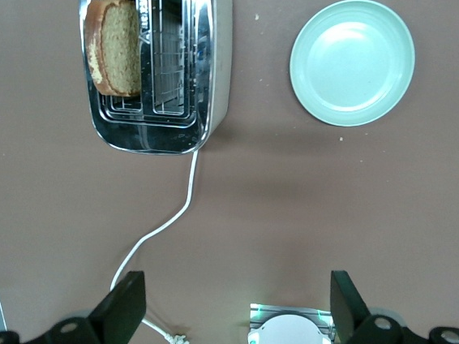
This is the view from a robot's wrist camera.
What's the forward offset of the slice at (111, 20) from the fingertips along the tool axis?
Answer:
7.1 in from the fingertips.
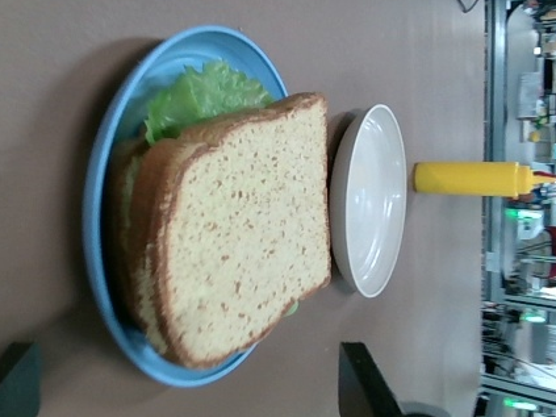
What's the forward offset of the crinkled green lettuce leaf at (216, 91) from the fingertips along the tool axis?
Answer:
4.4 in from the fingertips.
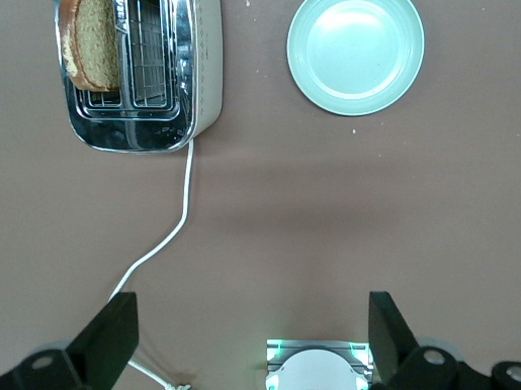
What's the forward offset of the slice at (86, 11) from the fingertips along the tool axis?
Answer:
9.9 in from the fingertips.
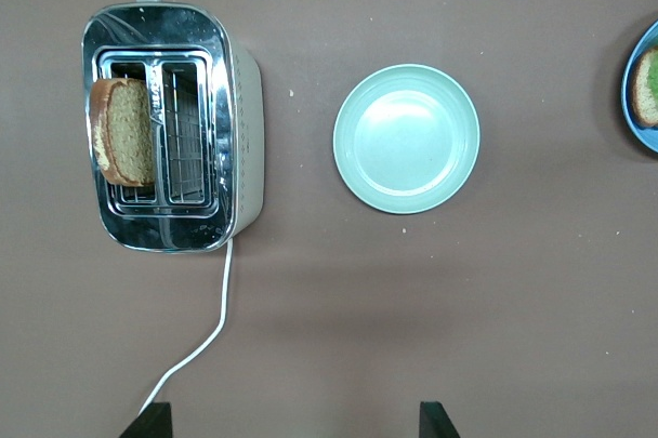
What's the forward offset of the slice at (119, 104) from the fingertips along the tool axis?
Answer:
9.8 in from the fingertips.
